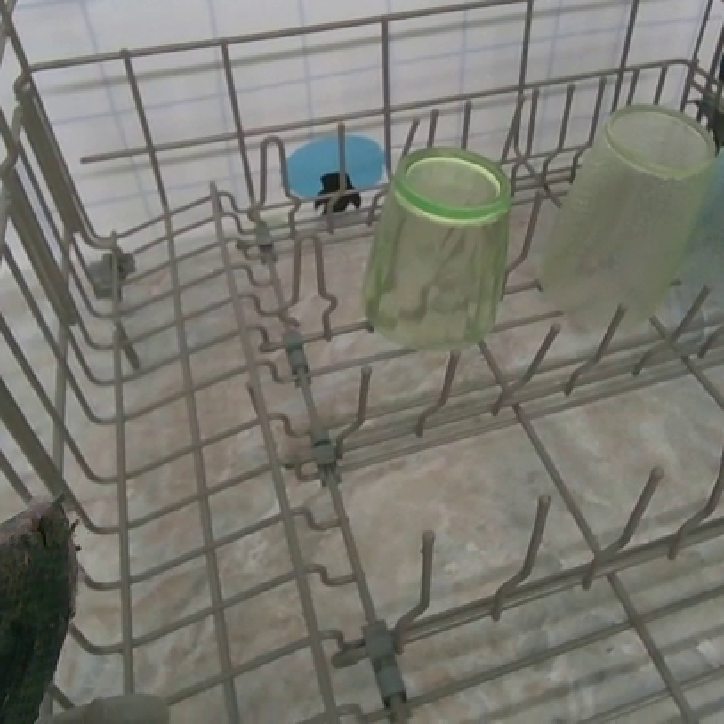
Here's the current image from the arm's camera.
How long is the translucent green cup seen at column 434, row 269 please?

~11.4 centimeters.

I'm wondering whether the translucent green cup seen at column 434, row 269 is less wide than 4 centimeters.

No.

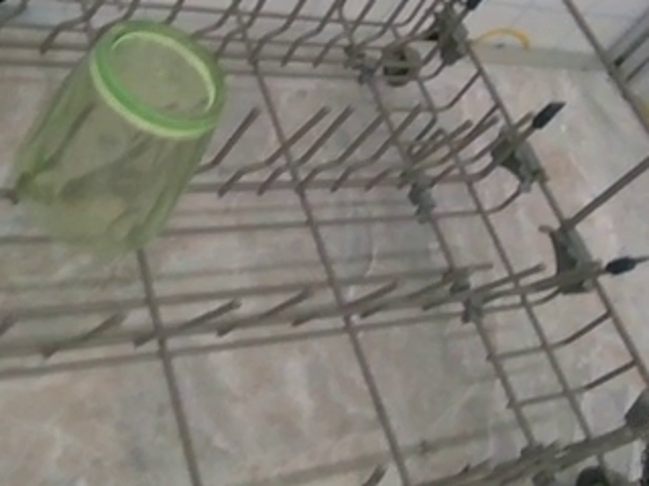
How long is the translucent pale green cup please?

~11.5 centimeters.

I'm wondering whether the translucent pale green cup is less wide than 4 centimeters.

No.

